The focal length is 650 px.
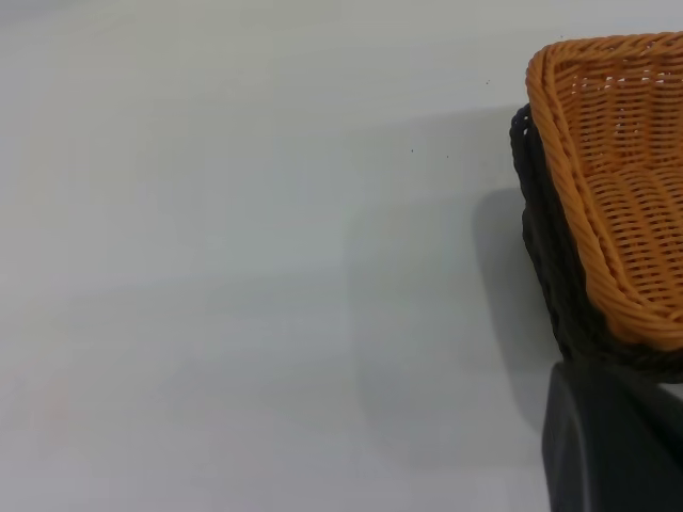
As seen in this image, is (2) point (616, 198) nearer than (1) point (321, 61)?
Yes

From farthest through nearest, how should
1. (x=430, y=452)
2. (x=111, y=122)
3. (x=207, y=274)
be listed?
(x=111, y=122)
(x=207, y=274)
(x=430, y=452)

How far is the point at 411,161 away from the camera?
54.1cm

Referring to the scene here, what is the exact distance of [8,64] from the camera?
61.7 centimetres

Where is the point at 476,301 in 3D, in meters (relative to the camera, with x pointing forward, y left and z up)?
(0.464, -0.091, -0.027)

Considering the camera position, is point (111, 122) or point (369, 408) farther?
point (111, 122)

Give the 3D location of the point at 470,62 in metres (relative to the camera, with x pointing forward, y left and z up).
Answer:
(0.611, -0.113, 0.188)

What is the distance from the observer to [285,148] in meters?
0.551

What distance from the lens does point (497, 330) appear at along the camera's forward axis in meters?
0.451

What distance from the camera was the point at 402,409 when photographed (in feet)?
1.378

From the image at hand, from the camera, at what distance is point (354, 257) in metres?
0.488

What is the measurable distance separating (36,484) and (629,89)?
17.59 inches

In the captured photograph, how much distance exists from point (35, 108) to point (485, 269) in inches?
16.37

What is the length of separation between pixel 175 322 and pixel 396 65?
0.318 meters

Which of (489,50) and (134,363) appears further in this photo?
(489,50)

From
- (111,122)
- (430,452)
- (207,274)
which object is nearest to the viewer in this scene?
(430,452)

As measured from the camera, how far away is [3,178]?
53.9 cm

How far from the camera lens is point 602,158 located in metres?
0.451

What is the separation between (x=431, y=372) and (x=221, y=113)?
0.982 feet

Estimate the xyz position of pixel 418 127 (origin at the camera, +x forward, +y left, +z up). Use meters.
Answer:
(0.563, -0.060, 0.117)

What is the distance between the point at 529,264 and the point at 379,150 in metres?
0.158

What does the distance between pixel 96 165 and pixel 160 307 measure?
0.156 metres

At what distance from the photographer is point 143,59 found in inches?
24.30
